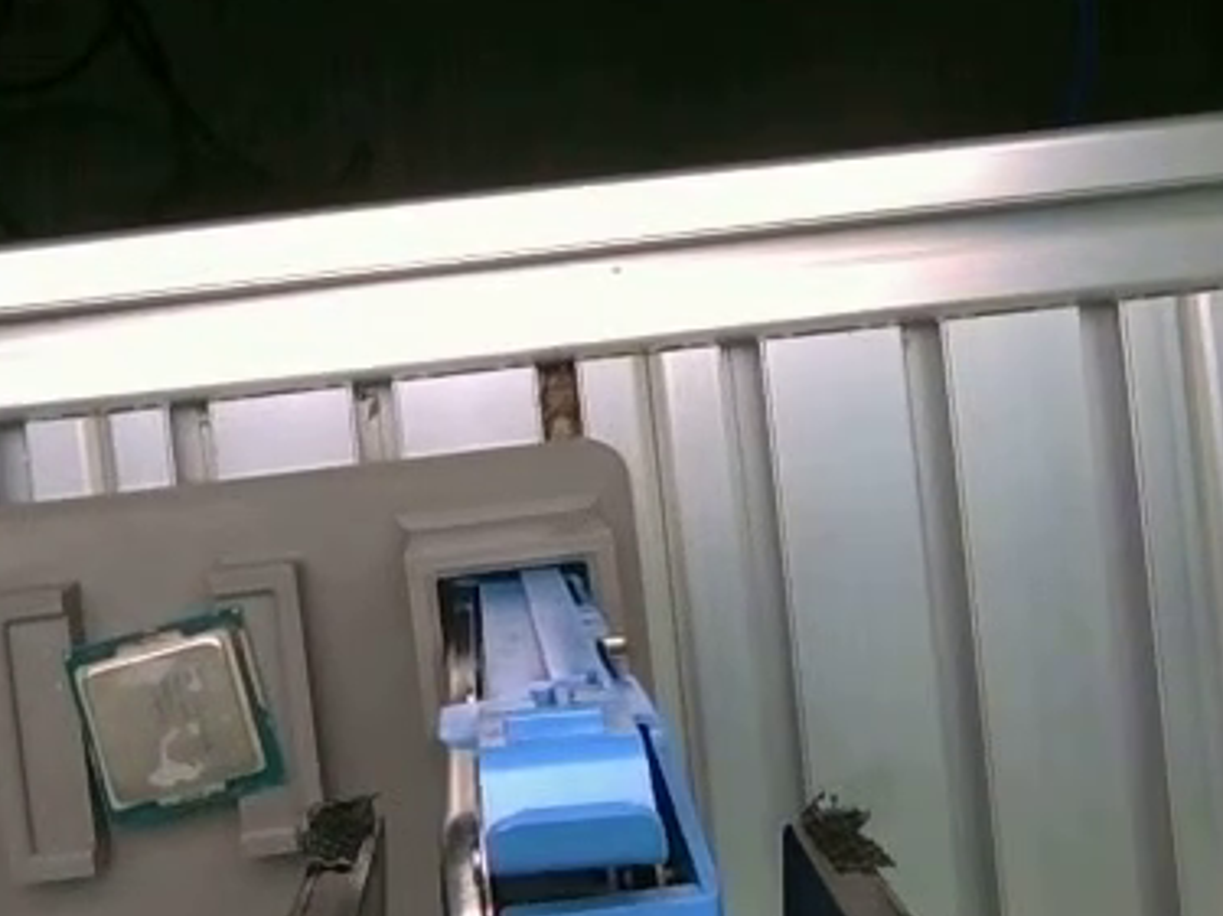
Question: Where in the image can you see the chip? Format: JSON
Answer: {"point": [171, 715]}

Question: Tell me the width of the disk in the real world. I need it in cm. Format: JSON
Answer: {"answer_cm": null}

